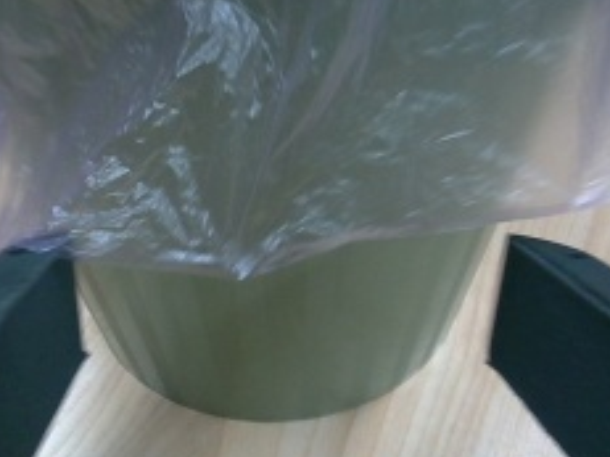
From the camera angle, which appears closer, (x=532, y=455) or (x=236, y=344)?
(x=236, y=344)

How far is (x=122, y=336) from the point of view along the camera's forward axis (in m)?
0.185

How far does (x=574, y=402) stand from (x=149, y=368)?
0.477ft

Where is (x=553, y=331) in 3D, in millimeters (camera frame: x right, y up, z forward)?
(37, -16, 90)

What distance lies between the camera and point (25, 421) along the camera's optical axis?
0.249 feet

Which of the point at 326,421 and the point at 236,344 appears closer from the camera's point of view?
the point at 236,344

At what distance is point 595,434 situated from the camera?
3.22 inches

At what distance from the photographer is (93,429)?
198 millimetres

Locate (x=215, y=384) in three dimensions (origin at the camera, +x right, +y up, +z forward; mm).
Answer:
(-30, -52, 186)

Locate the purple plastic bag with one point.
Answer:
(236,104)

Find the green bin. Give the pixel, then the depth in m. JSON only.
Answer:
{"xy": [281, 342], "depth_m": 0.169}

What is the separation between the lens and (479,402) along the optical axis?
0.211 metres

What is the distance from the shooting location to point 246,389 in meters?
0.187

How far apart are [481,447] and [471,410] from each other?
0.047ft

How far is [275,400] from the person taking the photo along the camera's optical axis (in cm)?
19.2

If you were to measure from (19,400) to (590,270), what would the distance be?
0.281 feet

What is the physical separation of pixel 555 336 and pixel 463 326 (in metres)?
0.151

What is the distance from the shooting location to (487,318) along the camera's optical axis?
0.789 ft
